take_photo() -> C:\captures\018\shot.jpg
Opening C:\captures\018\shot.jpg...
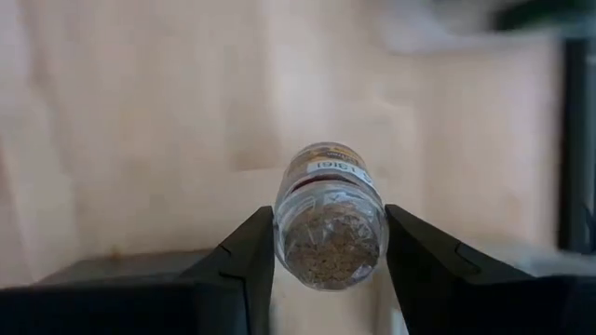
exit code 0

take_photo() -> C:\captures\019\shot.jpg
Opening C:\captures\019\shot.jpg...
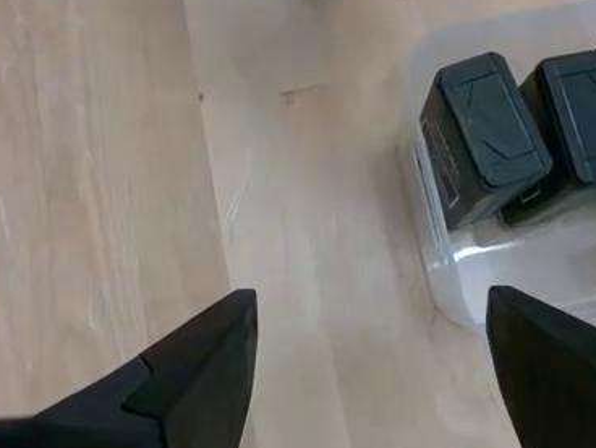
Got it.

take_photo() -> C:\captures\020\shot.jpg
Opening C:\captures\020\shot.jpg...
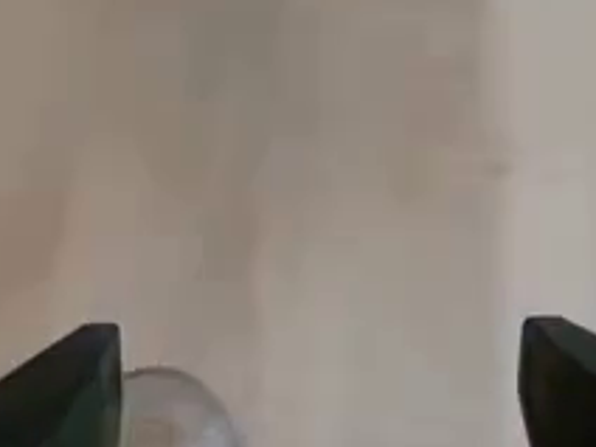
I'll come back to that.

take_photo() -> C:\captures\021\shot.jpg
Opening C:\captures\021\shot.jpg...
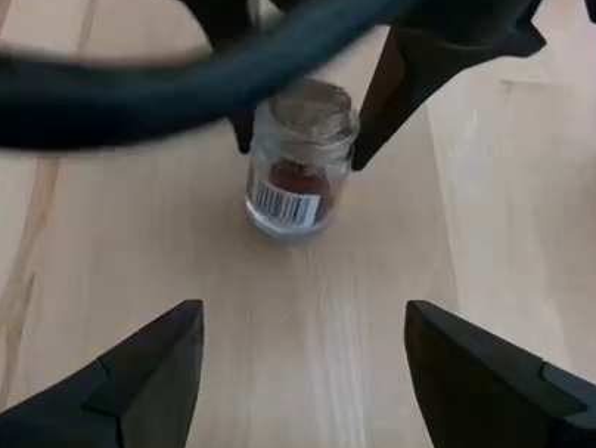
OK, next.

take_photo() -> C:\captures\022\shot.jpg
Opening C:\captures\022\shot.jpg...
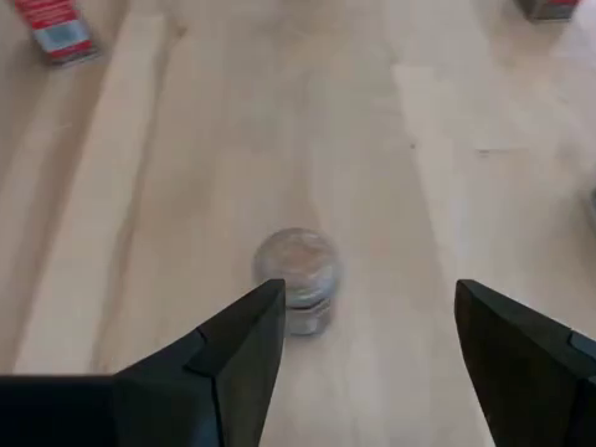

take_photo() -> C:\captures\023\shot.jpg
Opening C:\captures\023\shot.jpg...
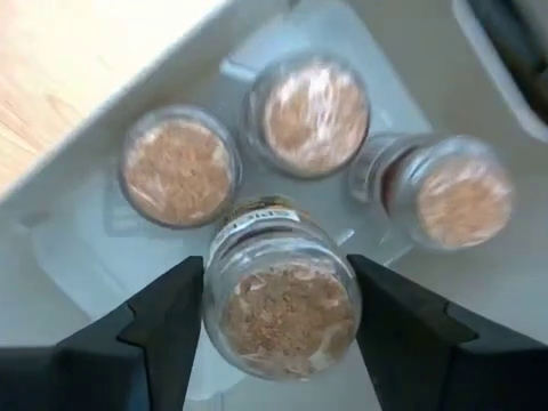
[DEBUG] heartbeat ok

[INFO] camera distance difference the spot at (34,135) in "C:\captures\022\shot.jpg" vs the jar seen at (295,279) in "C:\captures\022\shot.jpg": 12.4 cm
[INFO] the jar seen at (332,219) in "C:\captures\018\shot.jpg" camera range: 9.2 cm
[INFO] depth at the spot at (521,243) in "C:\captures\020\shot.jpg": 29.4 cm
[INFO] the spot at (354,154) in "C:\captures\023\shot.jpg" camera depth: 11.0 cm
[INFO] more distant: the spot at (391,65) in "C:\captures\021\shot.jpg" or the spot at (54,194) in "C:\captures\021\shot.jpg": The spot at (54,194) in "C:\captures\021\shot.jpg"
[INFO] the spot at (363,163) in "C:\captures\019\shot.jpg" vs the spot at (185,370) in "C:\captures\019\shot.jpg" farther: The spot at (363,163) in "C:\captures\019\shot.jpg"
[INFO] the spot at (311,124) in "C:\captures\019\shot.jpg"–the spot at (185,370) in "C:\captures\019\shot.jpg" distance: 24.7 cm
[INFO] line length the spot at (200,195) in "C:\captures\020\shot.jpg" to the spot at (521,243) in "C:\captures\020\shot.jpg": 10.4 cm
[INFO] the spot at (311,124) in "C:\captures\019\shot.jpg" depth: 30.4 cm
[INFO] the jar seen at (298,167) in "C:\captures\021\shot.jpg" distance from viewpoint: 18.5 cm
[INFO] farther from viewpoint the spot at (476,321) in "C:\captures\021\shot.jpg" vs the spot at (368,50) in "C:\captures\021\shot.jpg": The spot at (368,50) in "C:\captures\021\shot.jpg"
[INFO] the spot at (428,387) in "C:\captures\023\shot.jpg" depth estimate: 6.9 cm
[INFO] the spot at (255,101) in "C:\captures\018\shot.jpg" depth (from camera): 27.9 cm
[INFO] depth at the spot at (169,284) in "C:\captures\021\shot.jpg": 20.3 cm
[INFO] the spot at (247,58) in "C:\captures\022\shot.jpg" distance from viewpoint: 35.0 cm
